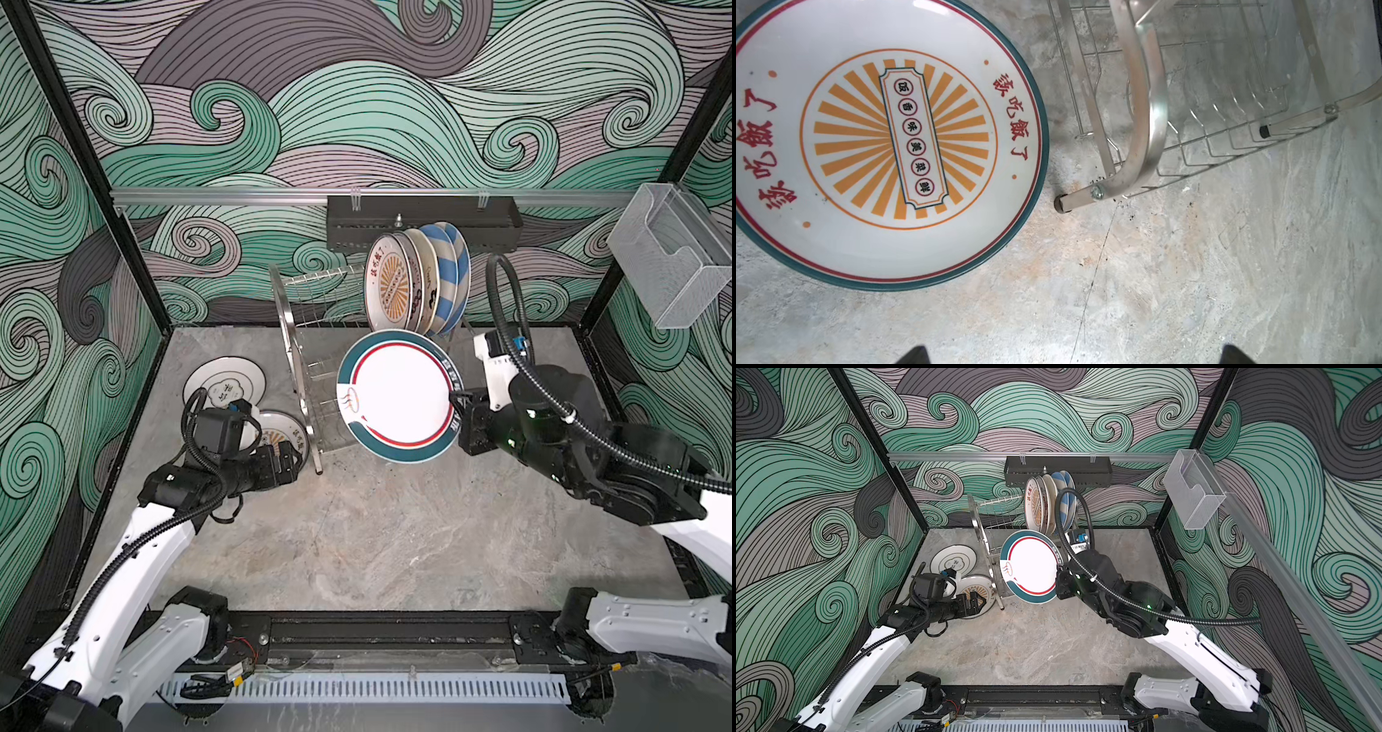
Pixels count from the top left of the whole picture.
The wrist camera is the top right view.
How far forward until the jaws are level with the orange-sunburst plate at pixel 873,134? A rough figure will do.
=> 6 inches
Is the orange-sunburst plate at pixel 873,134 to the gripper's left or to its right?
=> left
